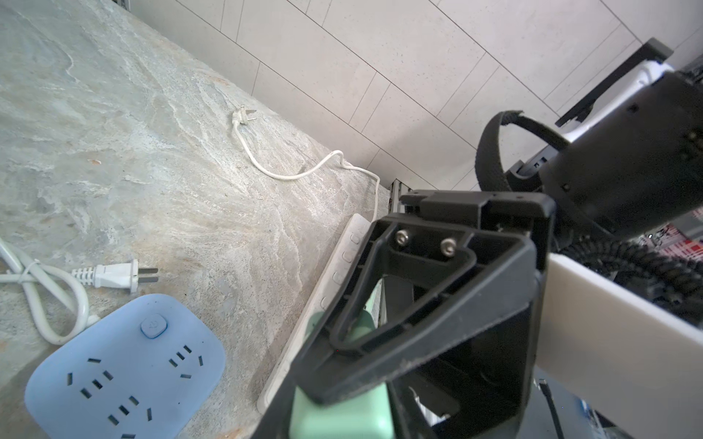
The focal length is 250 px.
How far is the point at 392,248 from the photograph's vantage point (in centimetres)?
11.1

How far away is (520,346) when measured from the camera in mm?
94

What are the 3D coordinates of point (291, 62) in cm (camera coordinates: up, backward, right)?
(35.9, -55.0, -10.9)

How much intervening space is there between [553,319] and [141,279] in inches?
11.87

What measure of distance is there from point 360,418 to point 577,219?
148 mm

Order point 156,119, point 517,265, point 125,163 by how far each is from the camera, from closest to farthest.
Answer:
1. point 517,265
2. point 125,163
3. point 156,119

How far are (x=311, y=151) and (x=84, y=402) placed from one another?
47.2 cm

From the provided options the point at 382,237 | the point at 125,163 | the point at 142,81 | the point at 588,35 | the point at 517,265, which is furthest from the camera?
the point at 588,35

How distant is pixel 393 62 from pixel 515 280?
55.8 centimetres

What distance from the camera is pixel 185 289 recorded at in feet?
0.845

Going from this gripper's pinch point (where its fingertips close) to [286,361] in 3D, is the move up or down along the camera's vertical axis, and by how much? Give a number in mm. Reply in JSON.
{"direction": "down", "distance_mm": 65}

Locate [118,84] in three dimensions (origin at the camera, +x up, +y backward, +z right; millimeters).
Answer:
(212, -372, -335)

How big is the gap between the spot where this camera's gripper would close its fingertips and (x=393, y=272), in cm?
4.5

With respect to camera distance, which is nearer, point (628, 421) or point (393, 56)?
point (628, 421)

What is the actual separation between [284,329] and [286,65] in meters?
0.537

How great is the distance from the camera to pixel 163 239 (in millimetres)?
276

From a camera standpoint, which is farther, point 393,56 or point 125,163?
point 393,56

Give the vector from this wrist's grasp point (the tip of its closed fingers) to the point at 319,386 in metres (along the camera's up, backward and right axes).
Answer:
(0.013, 0.029, -0.004)

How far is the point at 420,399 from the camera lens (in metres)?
0.120

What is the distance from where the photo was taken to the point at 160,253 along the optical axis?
0.873ft

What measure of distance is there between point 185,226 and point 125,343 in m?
0.140

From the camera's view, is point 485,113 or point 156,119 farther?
point 485,113

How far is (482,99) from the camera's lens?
0.520 meters

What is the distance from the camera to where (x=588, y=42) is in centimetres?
44.2

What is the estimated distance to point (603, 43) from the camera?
0.440 m

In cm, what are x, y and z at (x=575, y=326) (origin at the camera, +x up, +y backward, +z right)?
(-3.4, -9.6, 9.2)

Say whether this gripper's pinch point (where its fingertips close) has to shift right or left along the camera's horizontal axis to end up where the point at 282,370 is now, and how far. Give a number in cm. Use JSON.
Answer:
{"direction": "left", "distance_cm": 5.3}
